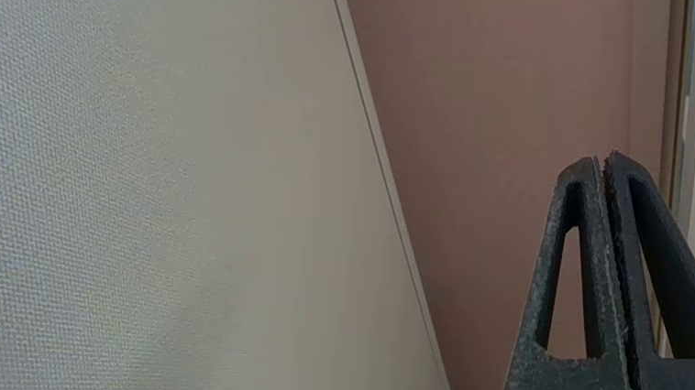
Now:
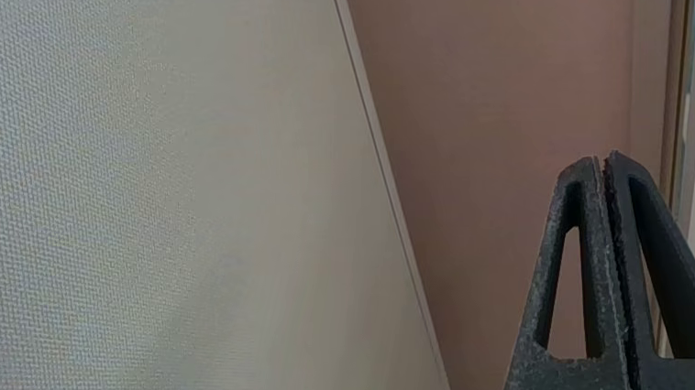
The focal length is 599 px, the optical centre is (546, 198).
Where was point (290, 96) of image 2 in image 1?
[290, 98]
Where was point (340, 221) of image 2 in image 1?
[340, 222]
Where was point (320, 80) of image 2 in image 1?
[320, 81]
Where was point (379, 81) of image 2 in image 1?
[378, 83]
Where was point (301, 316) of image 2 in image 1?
[301, 317]
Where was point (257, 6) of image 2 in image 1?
[257, 9]
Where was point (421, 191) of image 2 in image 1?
[421, 193]
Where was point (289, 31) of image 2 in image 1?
[289, 33]
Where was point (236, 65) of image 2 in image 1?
[236, 67]
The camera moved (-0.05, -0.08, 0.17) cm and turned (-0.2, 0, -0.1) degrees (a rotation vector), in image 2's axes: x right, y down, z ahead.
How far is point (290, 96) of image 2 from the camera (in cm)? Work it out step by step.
Match in image 1: (290, 98)
Lens distortion: small
Corrected for the turn = (290, 98) rotated by (0.2, 0, 0.1) degrees = (290, 95)
Disparity in y = 95 - 96 = -1 px, too small to triangulate
Depth by eye ≈ 43.2 cm
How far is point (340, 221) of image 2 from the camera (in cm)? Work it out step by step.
Match in image 1: (340, 222)
Lens distortion: small
Corrected for the turn = (340, 222) rotated by (0.2, 0, 0.1) degrees = (340, 220)
Disparity in y = 220 - 221 = -1 px, too small to triangulate
Depth by eye ≈ 50.9 cm
